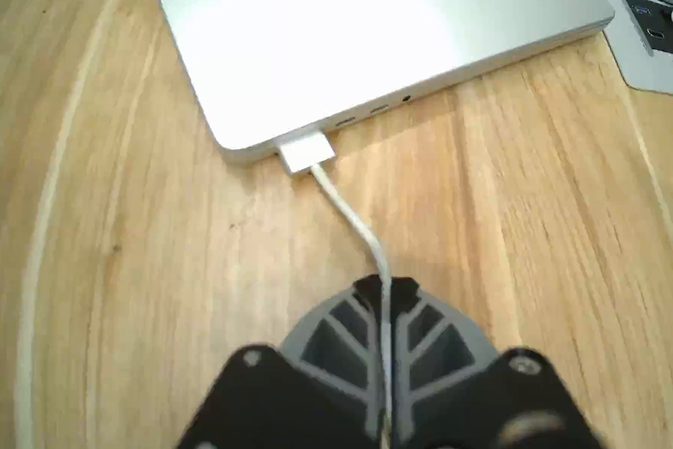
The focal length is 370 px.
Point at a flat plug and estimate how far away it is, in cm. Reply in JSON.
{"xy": [304, 153], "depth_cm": 13.2}
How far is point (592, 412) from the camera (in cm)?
12.8
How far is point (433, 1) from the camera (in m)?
0.167
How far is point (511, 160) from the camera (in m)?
0.162
